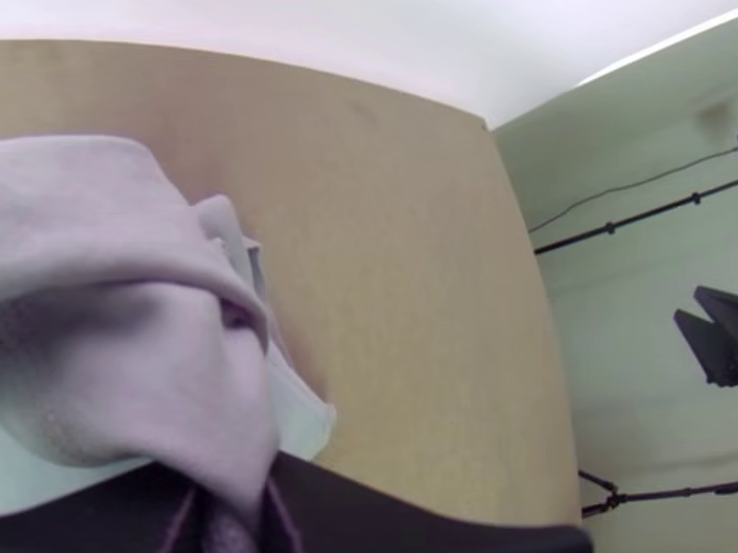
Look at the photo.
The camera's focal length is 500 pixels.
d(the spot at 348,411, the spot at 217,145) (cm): 21.3
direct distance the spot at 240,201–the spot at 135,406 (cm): 26.7
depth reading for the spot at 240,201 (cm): 33.0
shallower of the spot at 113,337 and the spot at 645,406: spot at 113,337
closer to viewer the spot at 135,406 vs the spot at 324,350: spot at 135,406
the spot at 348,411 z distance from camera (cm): 35.1
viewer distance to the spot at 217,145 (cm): 33.0
